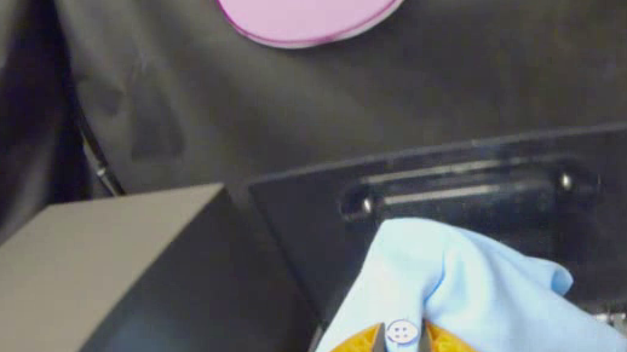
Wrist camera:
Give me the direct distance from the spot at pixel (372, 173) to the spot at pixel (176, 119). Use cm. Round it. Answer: 41 cm
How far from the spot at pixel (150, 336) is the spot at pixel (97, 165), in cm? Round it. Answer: 49 cm
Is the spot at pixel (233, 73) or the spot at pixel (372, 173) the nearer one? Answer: the spot at pixel (372, 173)
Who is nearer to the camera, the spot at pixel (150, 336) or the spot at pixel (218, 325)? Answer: the spot at pixel (150, 336)
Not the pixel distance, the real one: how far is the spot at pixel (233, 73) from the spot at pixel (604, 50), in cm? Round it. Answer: 46 cm
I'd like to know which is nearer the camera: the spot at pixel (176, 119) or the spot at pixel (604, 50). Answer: the spot at pixel (604, 50)
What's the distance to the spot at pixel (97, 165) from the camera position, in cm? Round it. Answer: 63 cm
